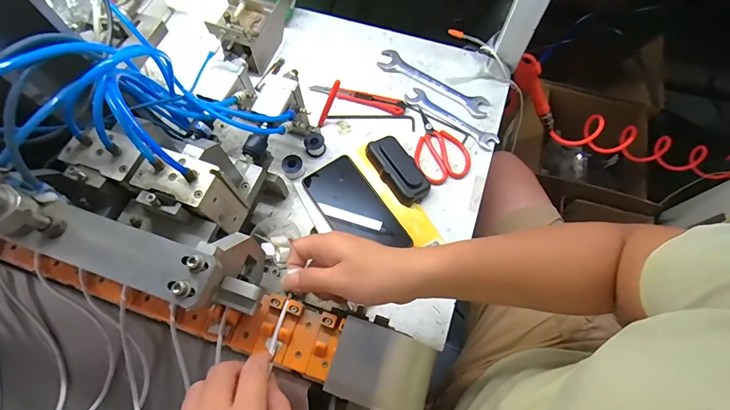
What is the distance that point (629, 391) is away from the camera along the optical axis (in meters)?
0.224

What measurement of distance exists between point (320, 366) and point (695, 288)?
0.292m

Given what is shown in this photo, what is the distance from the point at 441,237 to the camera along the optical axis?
48.9cm

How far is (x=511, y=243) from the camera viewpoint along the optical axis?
0.331 meters

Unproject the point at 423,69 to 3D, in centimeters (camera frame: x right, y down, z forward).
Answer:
(9.6, -22.2, 59.7)

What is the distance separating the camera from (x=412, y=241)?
48.2 cm

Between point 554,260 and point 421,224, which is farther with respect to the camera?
point 421,224

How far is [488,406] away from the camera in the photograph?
1.182ft

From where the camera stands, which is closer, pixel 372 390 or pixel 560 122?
pixel 372 390

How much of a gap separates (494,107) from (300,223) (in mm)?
350

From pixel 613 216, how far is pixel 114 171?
1008 mm

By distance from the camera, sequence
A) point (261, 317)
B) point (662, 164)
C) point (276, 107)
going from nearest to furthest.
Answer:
point (261, 317)
point (276, 107)
point (662, 164)

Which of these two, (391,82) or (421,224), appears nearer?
(421,224)

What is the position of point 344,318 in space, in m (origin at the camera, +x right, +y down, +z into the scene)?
(-0.018, 0.100, 0.322)

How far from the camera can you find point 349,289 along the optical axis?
302 millimetres

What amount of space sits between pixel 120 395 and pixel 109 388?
0.011 meters

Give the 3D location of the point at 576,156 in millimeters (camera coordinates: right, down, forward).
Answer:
(592, -135, 1015)

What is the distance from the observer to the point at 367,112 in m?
0.572

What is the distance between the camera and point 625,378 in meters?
0.233

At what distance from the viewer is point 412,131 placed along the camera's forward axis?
0.555 metres

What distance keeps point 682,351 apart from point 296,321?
27.7 centimetres

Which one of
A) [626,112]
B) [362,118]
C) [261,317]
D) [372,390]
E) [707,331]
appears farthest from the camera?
[626,112]

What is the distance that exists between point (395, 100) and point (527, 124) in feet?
1.646
